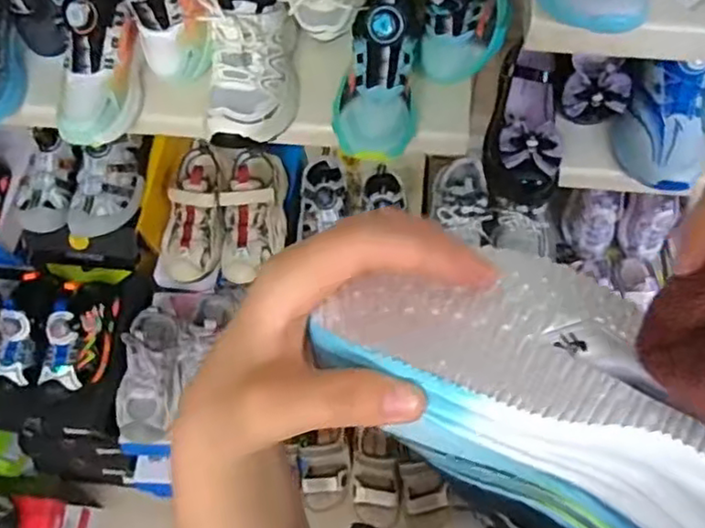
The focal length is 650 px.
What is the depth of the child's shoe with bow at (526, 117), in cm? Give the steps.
Edges: (536, 52), (516, 205)
Physical size ≈ 18.9 cm
Size in pixels = √((536 − 516)² + (205 − 52)²) = 154 px
Depth = focal length × physical size / size in pixels = 650 × 18.9 / 154 = 79.8 cm
